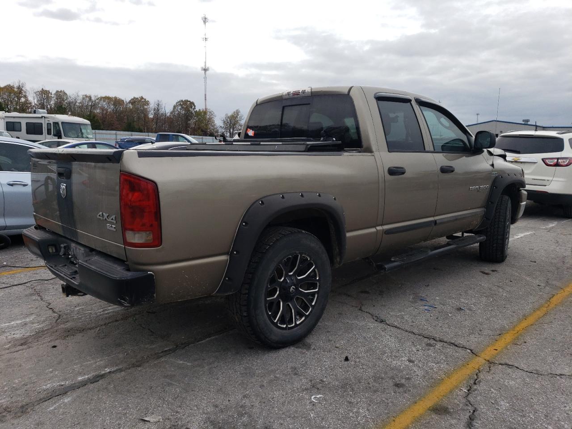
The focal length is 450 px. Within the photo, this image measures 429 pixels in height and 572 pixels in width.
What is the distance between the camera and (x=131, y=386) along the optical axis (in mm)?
2756

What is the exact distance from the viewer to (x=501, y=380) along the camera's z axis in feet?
9.46

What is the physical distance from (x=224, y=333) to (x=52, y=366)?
1.20m

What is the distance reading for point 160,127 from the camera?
7238 centimetres

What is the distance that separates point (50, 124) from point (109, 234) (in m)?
23.6

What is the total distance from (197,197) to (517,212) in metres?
4.80

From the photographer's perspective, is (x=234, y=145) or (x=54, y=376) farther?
(x=234, y=145)

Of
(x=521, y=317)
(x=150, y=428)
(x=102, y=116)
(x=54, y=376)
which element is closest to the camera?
(x=150, y=428)

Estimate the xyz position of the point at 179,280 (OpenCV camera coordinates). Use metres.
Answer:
(-0.64, 0.40, 2.69)

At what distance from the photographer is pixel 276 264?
304 centimetres

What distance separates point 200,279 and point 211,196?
52cm

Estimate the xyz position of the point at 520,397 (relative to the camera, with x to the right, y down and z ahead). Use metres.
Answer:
(1.41, 1.10, 2.69)

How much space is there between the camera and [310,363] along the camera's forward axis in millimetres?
3068

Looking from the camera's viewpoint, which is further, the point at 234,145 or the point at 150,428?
the point at 234,145

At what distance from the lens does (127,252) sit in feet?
8.45

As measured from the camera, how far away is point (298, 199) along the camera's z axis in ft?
10.2

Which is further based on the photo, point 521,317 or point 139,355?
point 521,317

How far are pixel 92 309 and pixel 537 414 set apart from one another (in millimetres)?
3481

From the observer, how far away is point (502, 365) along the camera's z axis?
10.1 feet

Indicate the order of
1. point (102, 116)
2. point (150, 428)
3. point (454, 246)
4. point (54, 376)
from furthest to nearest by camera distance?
1. point (102, 116)
2. point (454, 246)
3. point (54, 376)
4. point (150, 428)

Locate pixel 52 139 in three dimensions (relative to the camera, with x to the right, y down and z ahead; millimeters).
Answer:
(-11855, -3830, 22781)

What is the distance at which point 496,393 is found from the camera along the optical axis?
2725mm

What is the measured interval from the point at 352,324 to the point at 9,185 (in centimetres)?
504
